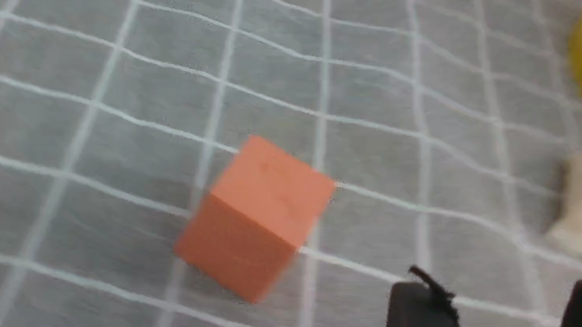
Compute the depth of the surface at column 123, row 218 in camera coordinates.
around 0.237 meters
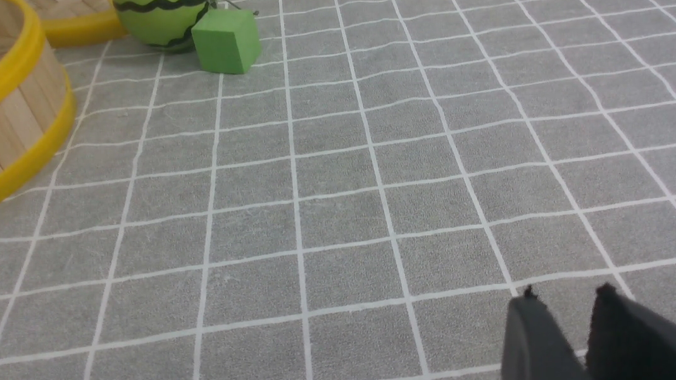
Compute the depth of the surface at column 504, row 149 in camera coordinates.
around 0.339 meters
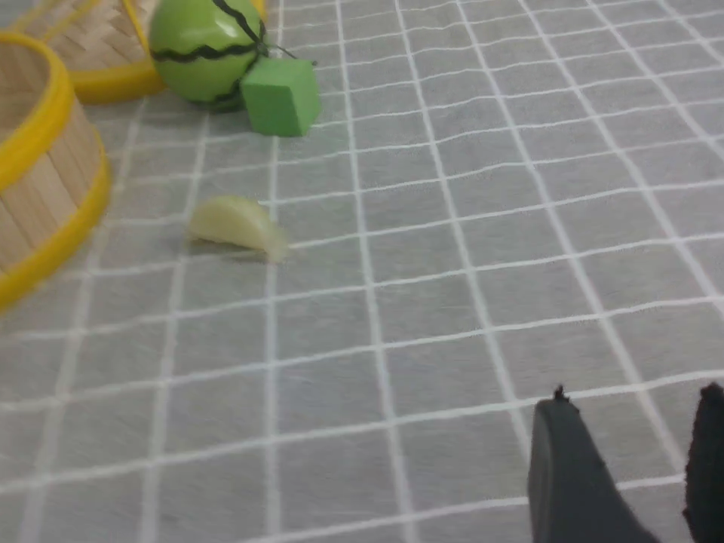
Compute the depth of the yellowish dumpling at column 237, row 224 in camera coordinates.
around 0.348 meters
